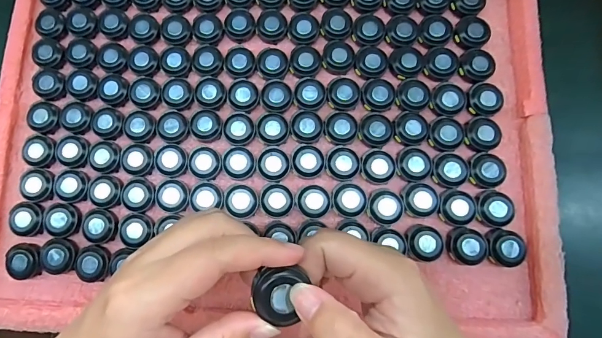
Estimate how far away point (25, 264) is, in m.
0.310
